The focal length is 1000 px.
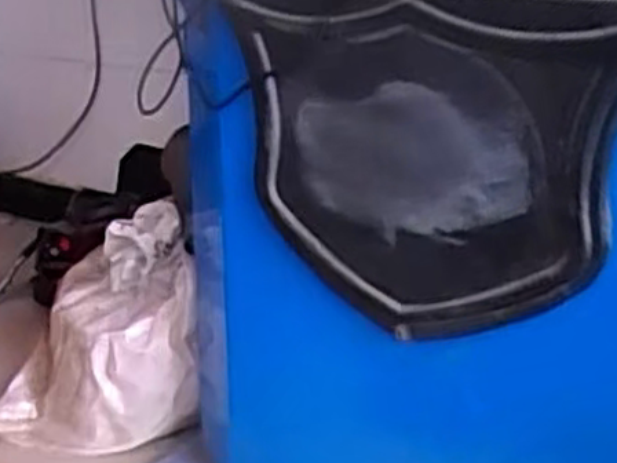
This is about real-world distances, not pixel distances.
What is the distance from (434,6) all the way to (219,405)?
2.273 ft

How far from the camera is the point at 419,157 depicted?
3.007 feet

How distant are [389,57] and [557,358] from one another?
30.2cm

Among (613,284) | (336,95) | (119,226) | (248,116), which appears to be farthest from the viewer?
(119,226)

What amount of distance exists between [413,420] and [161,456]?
0.434m

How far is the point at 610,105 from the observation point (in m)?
0.821

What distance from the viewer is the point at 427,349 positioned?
38.89 inches

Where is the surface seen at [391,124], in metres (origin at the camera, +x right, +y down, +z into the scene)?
(0.075, -0.099, 0.923)

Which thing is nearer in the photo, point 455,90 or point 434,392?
point 455,90

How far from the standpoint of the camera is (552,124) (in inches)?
33.42

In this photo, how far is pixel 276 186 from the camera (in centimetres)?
102.3

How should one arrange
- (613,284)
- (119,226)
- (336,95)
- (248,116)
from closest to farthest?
(613,284), (336,95), (248,116), (119,226)

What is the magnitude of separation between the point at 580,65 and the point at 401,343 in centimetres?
32.7

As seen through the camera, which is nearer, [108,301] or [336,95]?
[336,95]

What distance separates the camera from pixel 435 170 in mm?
911

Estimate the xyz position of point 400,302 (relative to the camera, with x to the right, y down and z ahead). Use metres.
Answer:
(0.084, 0.065, 0.969)

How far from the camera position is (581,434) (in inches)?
37.13

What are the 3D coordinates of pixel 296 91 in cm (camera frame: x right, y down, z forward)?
(-1.1, -13.8, 97.9)

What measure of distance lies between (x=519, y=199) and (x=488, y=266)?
0.239 feet

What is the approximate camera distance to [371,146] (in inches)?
37.29

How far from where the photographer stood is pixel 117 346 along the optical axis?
4.438 ft

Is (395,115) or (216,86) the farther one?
(216,86)

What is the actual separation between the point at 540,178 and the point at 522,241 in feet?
0.201
